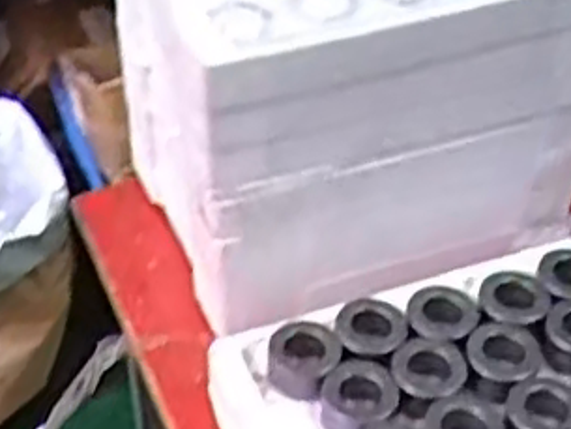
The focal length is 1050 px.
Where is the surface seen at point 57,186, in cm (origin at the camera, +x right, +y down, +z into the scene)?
(-35.0, -4.3, 161.5)

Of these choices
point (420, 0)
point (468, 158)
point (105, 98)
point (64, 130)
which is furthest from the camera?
point (64, 130)

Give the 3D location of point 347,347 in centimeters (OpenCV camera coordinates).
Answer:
(5.1, 11.0, 87.5)

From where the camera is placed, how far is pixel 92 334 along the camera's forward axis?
1.666 metres

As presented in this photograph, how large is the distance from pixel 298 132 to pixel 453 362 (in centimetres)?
23.1

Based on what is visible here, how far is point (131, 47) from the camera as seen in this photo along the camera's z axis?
1019 millimetres

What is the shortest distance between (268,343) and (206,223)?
0.116 m

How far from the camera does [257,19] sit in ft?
2.681

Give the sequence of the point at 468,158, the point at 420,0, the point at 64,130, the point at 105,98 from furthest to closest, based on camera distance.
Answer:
the point at 64,130, the point at 105,98, the point at 468,158, the point at 420,0

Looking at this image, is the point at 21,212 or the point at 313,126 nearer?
the point at 313,126

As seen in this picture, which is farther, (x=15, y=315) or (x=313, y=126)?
(x=15, y=315)

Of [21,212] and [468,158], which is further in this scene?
[21,212]

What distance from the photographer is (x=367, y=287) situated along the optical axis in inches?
40.12

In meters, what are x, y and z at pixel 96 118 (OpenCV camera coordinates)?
(-0.288, -0.145, 1.602)

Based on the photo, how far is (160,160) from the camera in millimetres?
1046

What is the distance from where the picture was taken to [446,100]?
0.899m

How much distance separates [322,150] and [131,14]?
0.773 feet

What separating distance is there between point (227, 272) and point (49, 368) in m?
0.860

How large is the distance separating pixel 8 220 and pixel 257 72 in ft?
3.171

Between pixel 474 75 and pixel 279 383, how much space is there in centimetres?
30.6

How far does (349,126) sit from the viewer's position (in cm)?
87.7

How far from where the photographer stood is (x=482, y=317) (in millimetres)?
903

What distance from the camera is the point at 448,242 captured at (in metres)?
1.031
